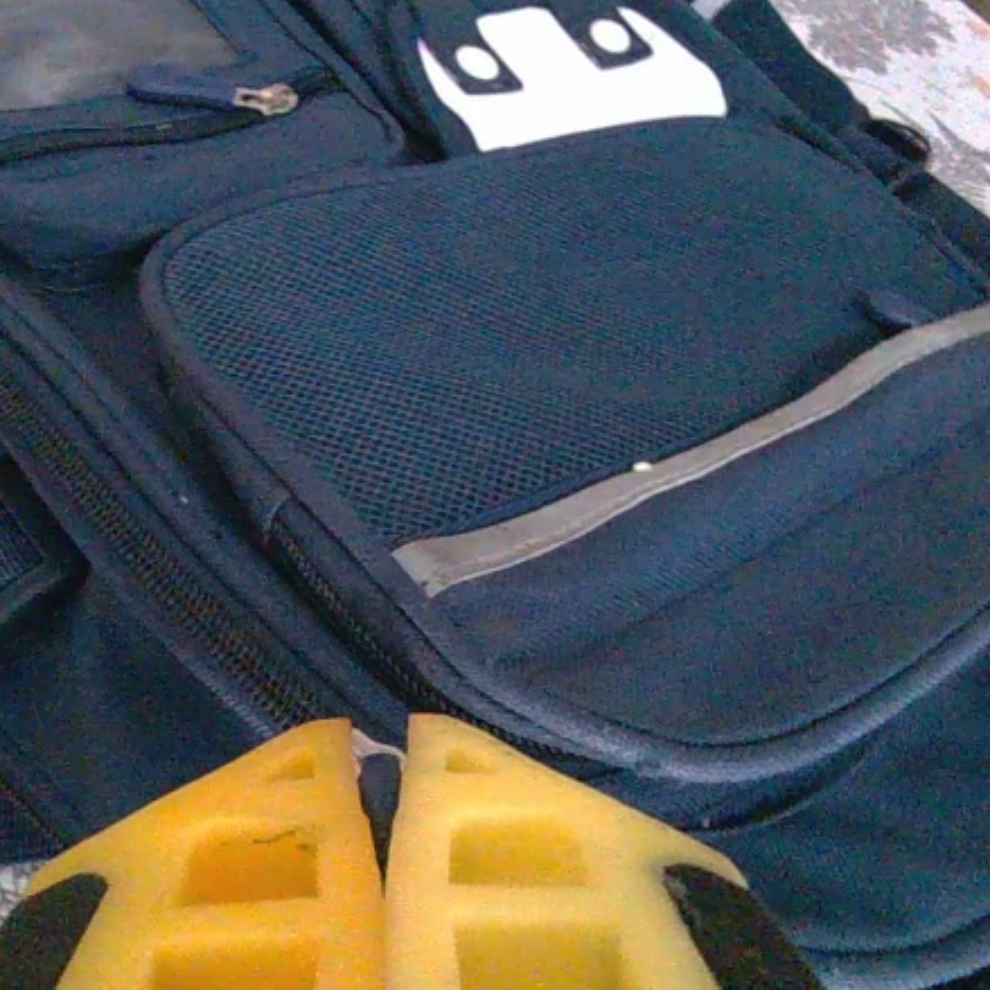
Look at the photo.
Query: If the gripper moved left, as seen from its wrist camera, would that carry it toward the zipper at (222, 104)?
Result: yes
Query: For the zipper at (222, 104) to come late in a sideways sweep across the picture, which side should the sweep start on, left or right?
Result: right
